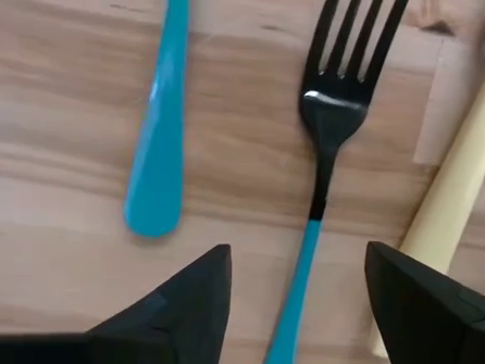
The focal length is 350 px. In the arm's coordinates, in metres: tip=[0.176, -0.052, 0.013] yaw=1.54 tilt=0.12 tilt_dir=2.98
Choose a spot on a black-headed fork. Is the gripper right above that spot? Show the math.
Black-headed fork: pixel (321, 163)
Where the gripper would land: (292, 227)
Gap right in the image ≈ 0.010 m
Gap up in the image ≈ 0.025 m
Image right, in the arm's axes = (cos(yaw), sin(yaw)) = (cos(1.54), sin(1.54)) = (0.031, 1.000)
Image up, in the arm's axes = (-sin(yaw), cos(yaw)) = (-1.000, 0.031)
Move = gap right × image right + gap up × image up = 0.010 × (0.031, 1.000) + 0.025 × (-1.000, 0.031) = (-0.025, 0.011) m
New position = tip + move = (0.176, -0.052) + (-0.025, 0.011) = (0.151, -0.041) m
Length of the move = √((-0.025)² + 0.011²) = 0.027 m
Lined up (within 0.02 m)? 0.027 ≥ 0.02, so no
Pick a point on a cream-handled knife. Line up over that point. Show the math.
Cream-handled knife: pixel (454, 186)
Where the gripper would land: (292, 227)
Gap right in the image ≈ 0.058 m
Gap up in the image ≈ 0.018 m
Image right, in the arm's axes = (cos(yaw), sin(yaw)) = (cos(1.54), sin(1.54)) = (0.031, 1.000)
Image up, in the arm's axes = (-sin(yaw), cos(yaw)) = (-1.000, 0.031)
Move = gap right × image right + gap up × image up = 0.058 × (0.031, 1.000) + 0.018 × (-1.000, 0.031) = (-0.016, 0.059) m
New position = tip + move = (0.176, -0.052) + (-0.016, 0.059) = (0.160, 0.007) m
Length of the move = √((-0.016)² + 0.059²) = 0.061 m
Lined up to begin with (within 0.02 m)? 0.061 ≥ 0.02, so no
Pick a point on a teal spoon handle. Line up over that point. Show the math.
Teal spoon handle: pixel (154, 120)
Where the gripper would land: (292, 227)
Gap right in the image ≈ -0.048 m
Gap up in the image ≈ 0.041 m
Image right, in the arm's axes = (cos(yaw), sin(yaw)) = (cos(1.54), sin(1.54)) = (0.031, 1.000)
Image up, in the arm's axes = (-sin(yaw), cos(yaw)) = (-1.000, 0.031)
Move = gap right × image right + gap up × image up = -0.048 × (0.031, 1.000) + 0.041 × (-1.000, 0.031) = (-0.042, -0.047) m
New position = tip + move = (0.176, -0.052) + (-0.042, -0.047) = (0.134, -0.099) m
Length of the move = √((-0.042)² + (-0.047)²) = 0.063 m
Lined up to begin with (within 0.02 m)? 0.063 ≥ 0.02, so no
